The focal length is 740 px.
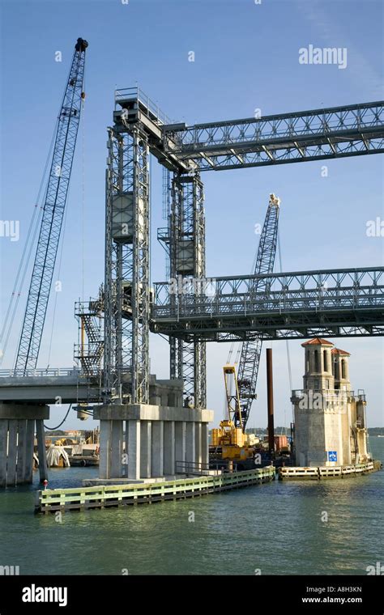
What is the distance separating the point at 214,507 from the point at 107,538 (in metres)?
15.5

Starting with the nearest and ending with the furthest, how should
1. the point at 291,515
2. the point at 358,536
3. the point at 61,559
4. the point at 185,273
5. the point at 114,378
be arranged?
the point at 61,559 < the point at 358,536 < the point at 291,515 < the point at 114,378 < the point at 185,273

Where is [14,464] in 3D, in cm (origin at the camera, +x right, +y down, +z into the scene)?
(-1775, 1580, 7406)

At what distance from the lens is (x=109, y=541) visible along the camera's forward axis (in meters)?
38.0

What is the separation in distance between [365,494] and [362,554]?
2864cm

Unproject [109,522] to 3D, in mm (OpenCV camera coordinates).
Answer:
(-4972, 13006, 44656)

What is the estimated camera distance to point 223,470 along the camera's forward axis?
78.8 meters

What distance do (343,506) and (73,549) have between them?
24688 millimetres

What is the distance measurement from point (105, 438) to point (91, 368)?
8445 millimetres

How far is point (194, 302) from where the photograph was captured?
219ft

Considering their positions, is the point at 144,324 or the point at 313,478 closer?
the point at 144,324

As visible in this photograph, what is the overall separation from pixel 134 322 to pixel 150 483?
1315cm

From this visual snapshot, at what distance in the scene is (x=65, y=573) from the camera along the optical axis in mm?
31359

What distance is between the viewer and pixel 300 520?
46.9 m

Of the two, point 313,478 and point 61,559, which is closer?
point 61,559

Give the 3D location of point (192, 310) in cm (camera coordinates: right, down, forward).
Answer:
(4, 25, 6625)

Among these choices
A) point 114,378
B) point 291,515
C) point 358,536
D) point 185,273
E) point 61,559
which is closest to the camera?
point 61,559

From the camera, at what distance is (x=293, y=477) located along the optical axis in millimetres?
79312

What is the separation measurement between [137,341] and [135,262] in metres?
6.49

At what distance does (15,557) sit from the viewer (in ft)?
114

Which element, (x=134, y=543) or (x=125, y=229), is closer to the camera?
(x=134, y=543)

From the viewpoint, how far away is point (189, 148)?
6656 centimetres

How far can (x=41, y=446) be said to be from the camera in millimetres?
79812
